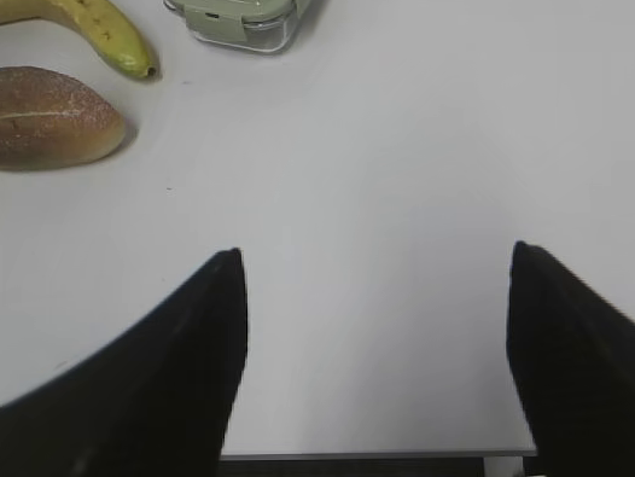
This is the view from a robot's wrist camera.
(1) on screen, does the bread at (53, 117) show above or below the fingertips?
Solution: above
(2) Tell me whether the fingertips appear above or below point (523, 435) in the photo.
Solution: above
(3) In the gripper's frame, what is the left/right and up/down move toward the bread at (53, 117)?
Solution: 20.0 cm to the left and 5.6 cm down
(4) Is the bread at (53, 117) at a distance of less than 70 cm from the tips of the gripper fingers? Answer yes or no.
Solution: yes
